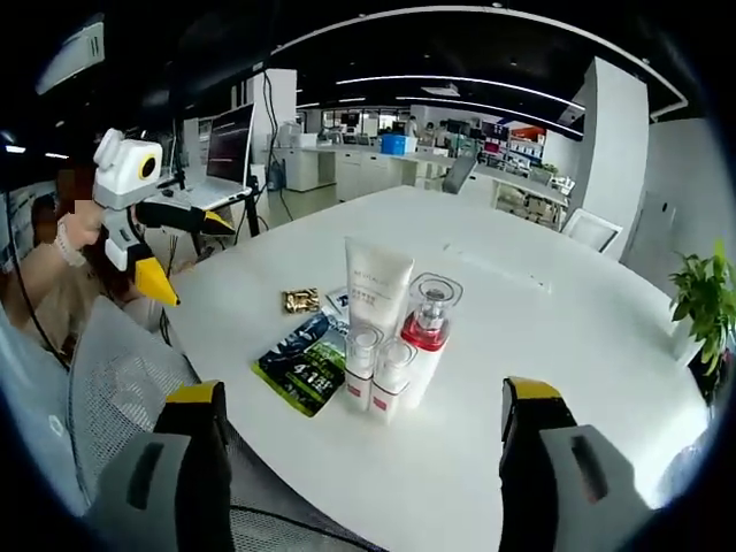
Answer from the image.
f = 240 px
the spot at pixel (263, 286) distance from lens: 44 cm
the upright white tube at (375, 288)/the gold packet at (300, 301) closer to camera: The upright white tube
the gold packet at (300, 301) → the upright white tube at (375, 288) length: 25 cm
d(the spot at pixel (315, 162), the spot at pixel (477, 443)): 384 cm
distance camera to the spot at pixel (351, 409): 25 cm
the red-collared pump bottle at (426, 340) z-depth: 18 cm
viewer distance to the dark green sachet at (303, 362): 30 cm
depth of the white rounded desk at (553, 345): 32 cm
